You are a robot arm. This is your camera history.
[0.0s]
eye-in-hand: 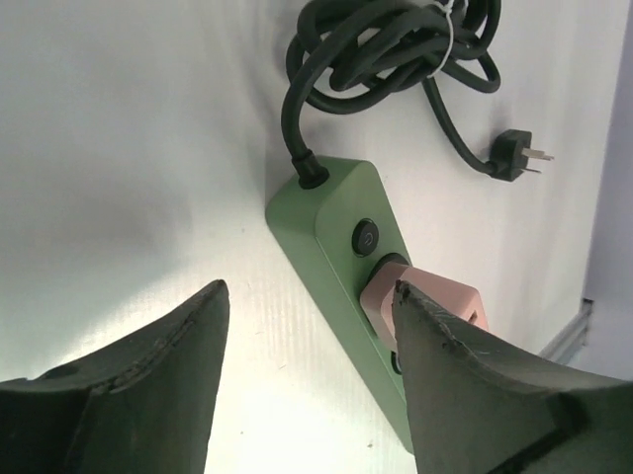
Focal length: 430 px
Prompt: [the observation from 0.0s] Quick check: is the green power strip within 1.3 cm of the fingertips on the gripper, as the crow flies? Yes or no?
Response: No.

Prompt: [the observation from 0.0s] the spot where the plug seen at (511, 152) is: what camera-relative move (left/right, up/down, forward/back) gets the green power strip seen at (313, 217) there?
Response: Right by 14.6 cm, then up by 5.5 cm, then forward by 14.9 cm.

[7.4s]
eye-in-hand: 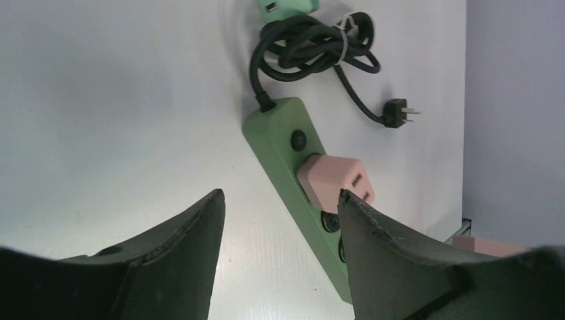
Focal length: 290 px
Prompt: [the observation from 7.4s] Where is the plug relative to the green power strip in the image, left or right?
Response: Right.

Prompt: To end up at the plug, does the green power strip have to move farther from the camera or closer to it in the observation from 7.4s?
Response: Farther.

